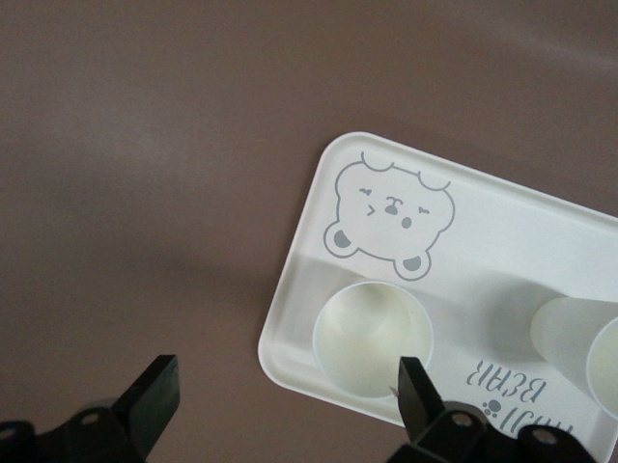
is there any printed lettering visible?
Yes, there is lettering printed on the tray.
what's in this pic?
A white tray with a cartoon animal face printed on it and two white cups on top, sitting on a brown surface with black gripper fingers at the bottom edge.
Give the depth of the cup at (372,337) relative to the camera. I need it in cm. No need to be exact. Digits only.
32
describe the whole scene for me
A wrist camera looks down at a plain brown surface with a white rounded-corner tray on the right, running out of frame. One white cup stands upright on the tray and another lies on its side near the right edge. Two black gripper fingers reach in from the bottom, one of them overlapping the tray.
